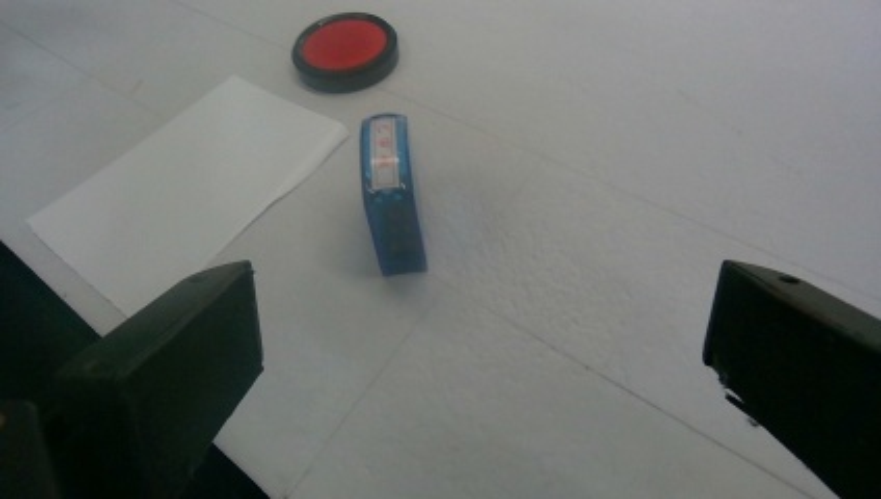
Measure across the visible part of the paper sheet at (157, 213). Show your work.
Actual span ≈ 14.8 cm
Opposite edges: (77, 270), (305, 110)
Apparent span = √((305 - 77)² + (270 - 110)²) = 279 px
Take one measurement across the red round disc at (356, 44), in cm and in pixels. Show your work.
Actual span ≈ 5.4 cm
Opposite edges: (304, 44), (385, 44)
Apparent span = 385 - 304 = 81 px
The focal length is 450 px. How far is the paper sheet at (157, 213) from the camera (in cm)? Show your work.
Distance = focal length · actual span / apparent span = 450 · 14.8 / 279 = 23.9 cm
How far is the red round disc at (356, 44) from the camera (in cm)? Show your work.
Distance = focal length · actual span / apparent span = 450 · 5.4 / 81 = 30.0 cm
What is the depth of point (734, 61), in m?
0.272
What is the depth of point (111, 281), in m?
0.222
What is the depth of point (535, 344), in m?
0.189
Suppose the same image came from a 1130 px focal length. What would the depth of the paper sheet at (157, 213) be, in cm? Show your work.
Distance = focal length · actual span / apparent span = 1130 · 14.8 / 279 = 59.9 cm
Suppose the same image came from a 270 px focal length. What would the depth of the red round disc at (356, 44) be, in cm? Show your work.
Distance = focal length · actual span / apparent span = 270 · 5.4 / 81 = 18.0 cm
